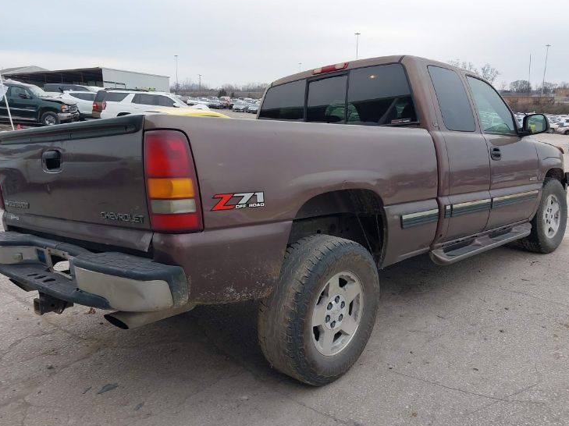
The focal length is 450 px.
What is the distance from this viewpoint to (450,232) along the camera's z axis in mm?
3659

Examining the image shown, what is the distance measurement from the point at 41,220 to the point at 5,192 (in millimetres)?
527

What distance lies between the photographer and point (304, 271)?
2.47 m

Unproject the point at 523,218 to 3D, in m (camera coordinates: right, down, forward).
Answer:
(2.54, 0.05, 4.71)

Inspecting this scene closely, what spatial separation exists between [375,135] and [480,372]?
166 centimetres

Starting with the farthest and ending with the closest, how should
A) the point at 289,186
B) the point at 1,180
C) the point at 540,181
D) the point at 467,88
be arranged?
the point at 540,181
the point at 467,88
the point at 1,180
the point at 289,186

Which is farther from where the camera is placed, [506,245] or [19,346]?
[506,245]

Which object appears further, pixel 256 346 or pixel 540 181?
pixel 540 181

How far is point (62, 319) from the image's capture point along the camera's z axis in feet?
12.0

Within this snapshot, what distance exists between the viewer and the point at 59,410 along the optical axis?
8.16 ft

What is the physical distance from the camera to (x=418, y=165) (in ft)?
10.6

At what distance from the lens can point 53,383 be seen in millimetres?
2751

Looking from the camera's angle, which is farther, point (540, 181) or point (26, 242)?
point (540, 181)

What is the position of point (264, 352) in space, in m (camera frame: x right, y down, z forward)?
(-0.11, 0.79, 2.54)

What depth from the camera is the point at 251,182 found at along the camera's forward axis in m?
2.25

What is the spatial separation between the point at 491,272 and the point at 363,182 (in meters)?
2.67

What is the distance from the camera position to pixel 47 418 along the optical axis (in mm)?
2416

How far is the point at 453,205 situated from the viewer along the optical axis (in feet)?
11.7

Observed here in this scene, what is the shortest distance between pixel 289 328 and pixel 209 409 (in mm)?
642

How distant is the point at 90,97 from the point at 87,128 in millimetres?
22124

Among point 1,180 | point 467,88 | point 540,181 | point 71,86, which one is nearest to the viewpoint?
point 1,180

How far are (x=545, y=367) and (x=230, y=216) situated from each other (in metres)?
2.29

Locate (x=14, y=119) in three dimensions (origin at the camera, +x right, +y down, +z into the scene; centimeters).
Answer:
(-1070, -370, 1817)
